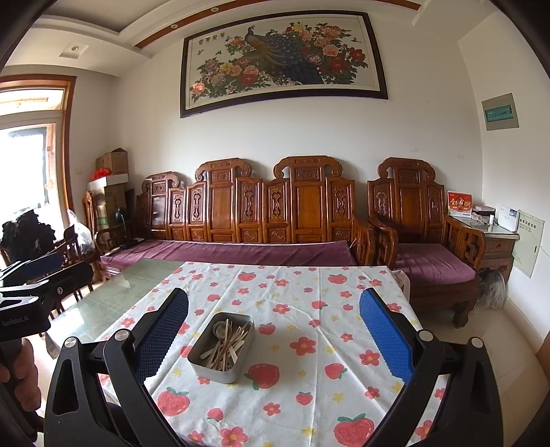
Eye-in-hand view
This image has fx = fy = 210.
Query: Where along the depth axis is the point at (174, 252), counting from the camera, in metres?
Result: 1.51 metres.
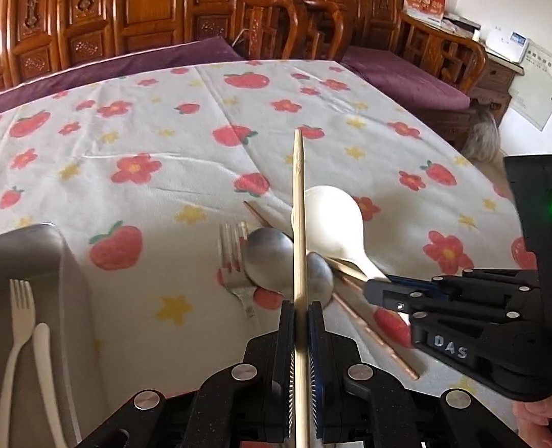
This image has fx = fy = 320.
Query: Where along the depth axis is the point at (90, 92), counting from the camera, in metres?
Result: 0.45 metres.
